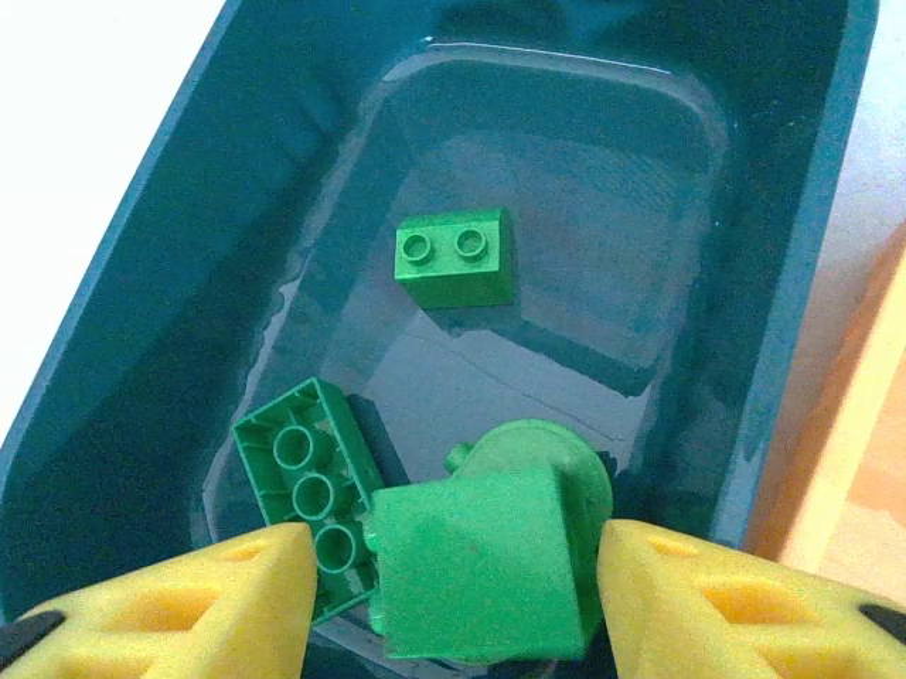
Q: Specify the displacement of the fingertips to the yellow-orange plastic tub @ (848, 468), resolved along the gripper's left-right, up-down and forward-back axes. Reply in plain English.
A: 0.068 m to the right, 0.011 m up and 0.008 m forward from the fingertips.
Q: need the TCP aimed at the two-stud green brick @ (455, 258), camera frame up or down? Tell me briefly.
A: Should be up.
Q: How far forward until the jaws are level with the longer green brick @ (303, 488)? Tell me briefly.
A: The longer green brick @ (303, 488) is 0.057 m ahead.
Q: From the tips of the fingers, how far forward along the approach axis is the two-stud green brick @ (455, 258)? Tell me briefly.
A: 0.088 m forward.
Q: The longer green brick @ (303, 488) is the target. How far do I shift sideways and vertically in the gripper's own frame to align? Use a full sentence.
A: Move the gripper 0.043 m to the left and 0.037 m down.
